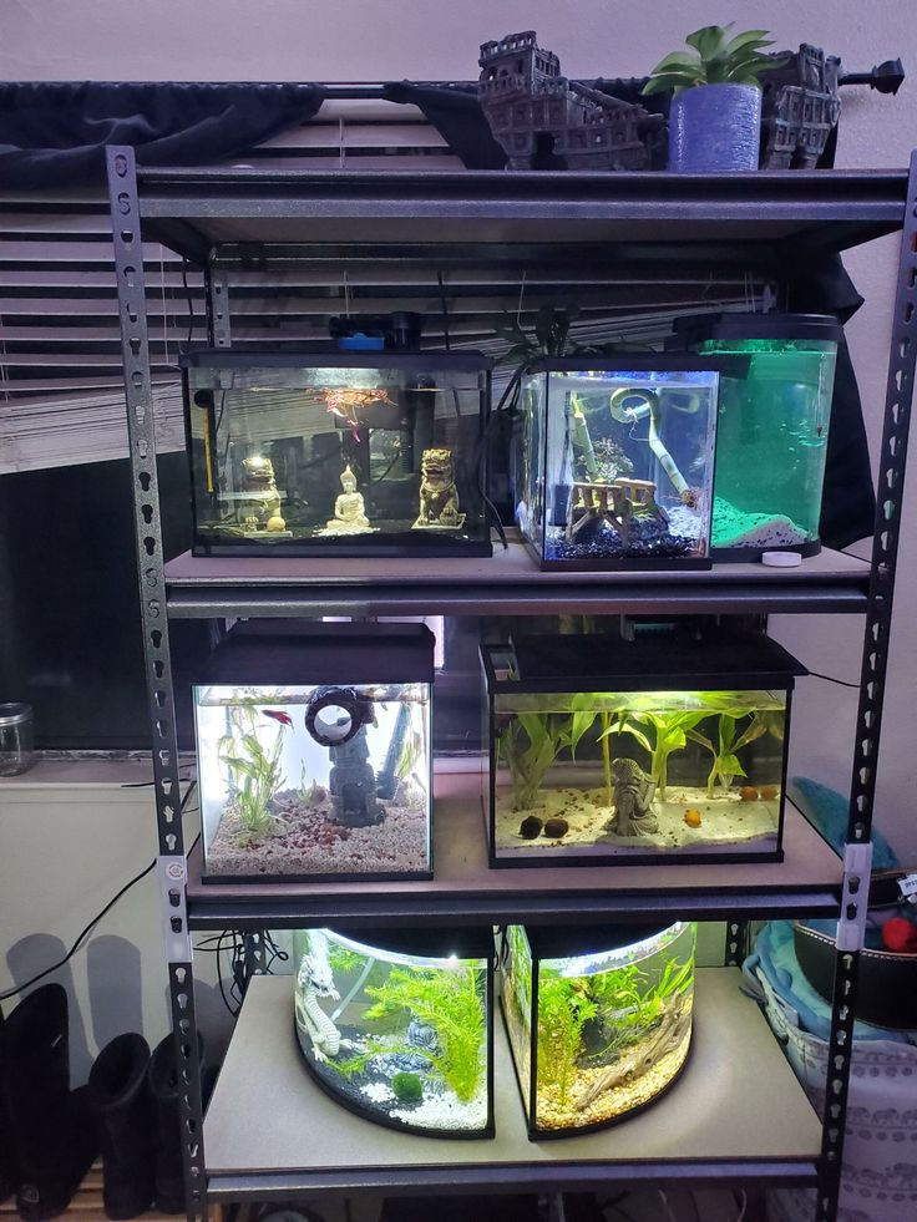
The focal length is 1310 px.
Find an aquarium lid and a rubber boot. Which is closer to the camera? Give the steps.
Aquarium lid: pixel (649, 662), depth ≈ 174.1 cm
Rubber boot: pixel (168, 1124), depth ≈ 203.1 cm
Compare the depths: 174.1 < 203.1
Closer: aquarium lid
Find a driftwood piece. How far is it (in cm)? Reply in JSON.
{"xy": [641, 1055], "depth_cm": 184.7}
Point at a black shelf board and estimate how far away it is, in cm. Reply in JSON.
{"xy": [505, 587], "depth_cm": 163.2}
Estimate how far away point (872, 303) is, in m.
2.07
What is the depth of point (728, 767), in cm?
173.9
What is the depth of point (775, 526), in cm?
170.1
